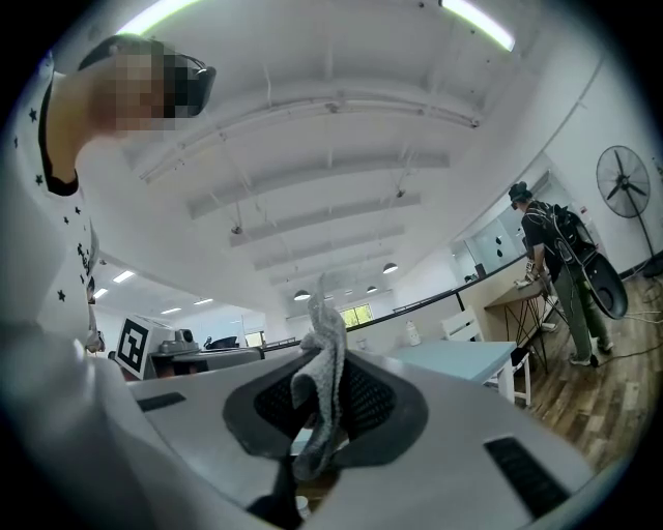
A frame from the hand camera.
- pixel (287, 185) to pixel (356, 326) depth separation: 1.36 m
